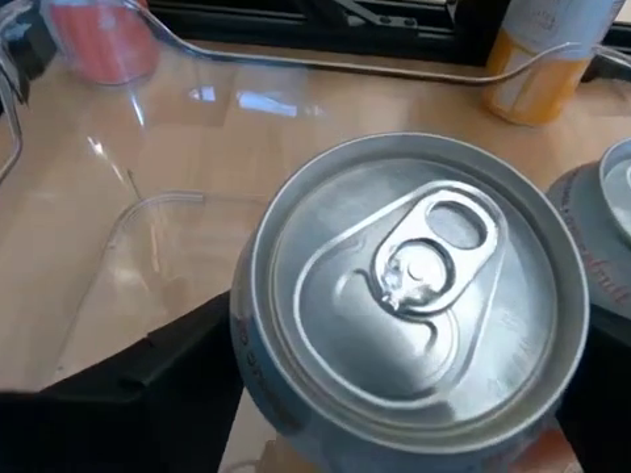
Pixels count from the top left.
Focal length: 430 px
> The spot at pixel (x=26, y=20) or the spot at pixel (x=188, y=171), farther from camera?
the spot at pixel (x=26, y=20)
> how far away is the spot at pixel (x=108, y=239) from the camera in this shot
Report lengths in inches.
~9.5 in
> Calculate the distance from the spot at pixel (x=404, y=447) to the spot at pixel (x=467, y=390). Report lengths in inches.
~0.5 in
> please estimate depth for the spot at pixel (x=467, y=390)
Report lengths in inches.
~2.7 in
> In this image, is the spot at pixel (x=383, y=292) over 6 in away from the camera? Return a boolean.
false
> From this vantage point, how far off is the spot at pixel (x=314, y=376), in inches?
~2.7 in
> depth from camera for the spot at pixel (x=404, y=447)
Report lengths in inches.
~2.5 in
